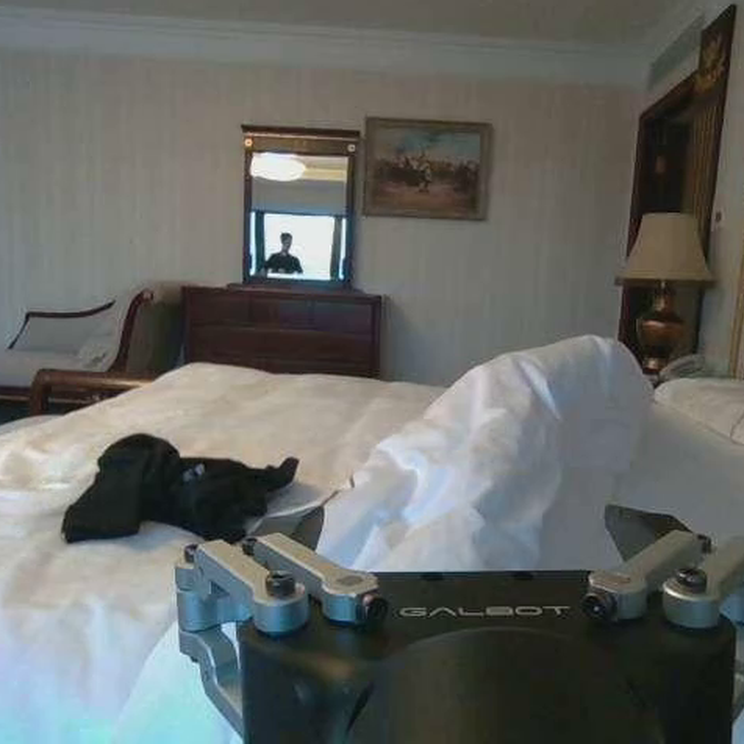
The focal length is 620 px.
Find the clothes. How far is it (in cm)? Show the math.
Position in the image: (171, 486)
Edges: (86, 488), (284, 486)
Apparent span = √((284 - 86)² + (488 - 486)²) = 198 px
Actual span ≈ 26.7 cm
Distance from the camera = focal length · actual span / apparent span = 620 · 26.7 / 198 = 83.6 cm
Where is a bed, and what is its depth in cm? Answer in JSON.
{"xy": [24, 590], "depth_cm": 62.4}
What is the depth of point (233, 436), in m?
1.24
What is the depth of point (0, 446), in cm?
110.4
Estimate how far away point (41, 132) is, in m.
3.89
